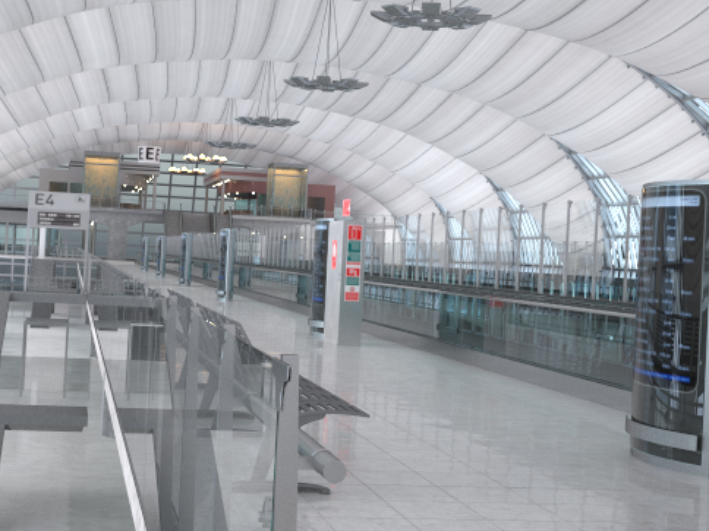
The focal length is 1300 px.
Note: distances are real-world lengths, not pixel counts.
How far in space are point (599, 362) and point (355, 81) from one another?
47.4 m

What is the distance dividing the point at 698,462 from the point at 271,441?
635cm

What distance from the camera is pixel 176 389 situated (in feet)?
15.4

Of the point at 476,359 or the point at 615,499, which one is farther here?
the point at 476,359

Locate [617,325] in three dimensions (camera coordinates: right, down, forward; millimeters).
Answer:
(2479, 565, 12438)

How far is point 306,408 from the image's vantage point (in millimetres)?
6864

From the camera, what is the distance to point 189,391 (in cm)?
420

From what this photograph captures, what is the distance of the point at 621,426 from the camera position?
425 inches

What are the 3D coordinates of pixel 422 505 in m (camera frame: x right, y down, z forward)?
(0.35, 1.24, 6.79)

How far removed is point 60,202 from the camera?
109 ft

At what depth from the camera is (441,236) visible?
23847mm

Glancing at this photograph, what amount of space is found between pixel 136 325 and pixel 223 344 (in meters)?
4.39

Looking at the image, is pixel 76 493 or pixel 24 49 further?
pixel 24 49

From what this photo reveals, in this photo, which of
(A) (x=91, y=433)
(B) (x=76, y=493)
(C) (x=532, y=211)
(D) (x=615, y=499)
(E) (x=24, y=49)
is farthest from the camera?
(E) (x=24, y=49)

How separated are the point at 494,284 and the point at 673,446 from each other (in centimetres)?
1237

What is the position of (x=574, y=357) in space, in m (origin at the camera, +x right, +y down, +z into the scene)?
(2.24, 0.94, 13.42)

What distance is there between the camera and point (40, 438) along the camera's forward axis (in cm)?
4128

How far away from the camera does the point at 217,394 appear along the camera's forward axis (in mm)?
3431

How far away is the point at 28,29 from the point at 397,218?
39213 millimetres

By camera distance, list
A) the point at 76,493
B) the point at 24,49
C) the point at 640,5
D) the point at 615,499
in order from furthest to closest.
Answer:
the point at 24,49
the point at 640,5
the point at 76,493
the point at 615,499

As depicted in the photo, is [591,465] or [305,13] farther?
[305,13]

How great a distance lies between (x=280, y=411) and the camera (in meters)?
2.44

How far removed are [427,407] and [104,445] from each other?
30659mm
